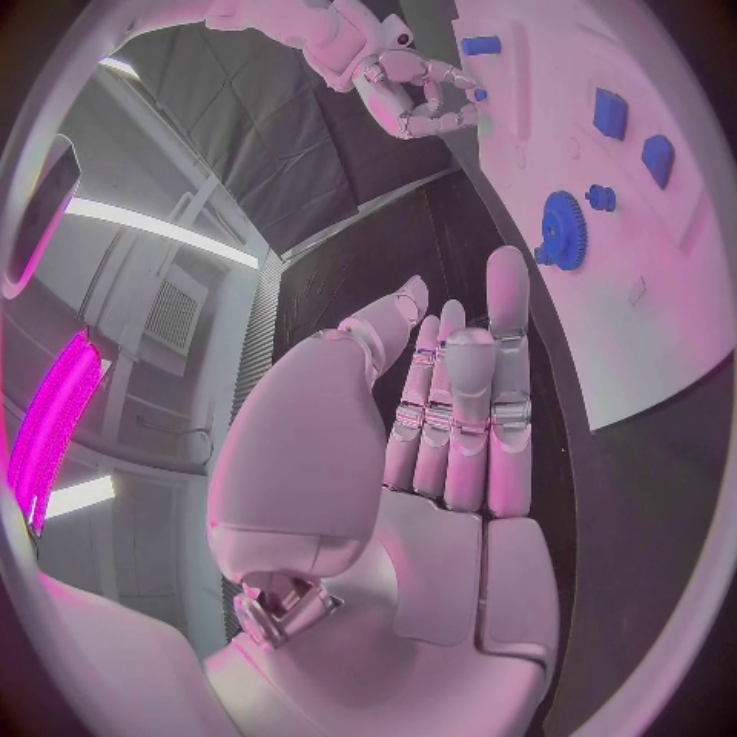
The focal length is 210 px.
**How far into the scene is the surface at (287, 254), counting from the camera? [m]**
1.473

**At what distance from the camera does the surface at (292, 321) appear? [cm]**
115.5

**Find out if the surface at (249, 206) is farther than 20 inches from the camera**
Yes.

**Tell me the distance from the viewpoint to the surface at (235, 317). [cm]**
149.9

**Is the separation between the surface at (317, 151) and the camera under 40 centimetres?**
No.

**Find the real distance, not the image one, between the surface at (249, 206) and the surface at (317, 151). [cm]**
50.6

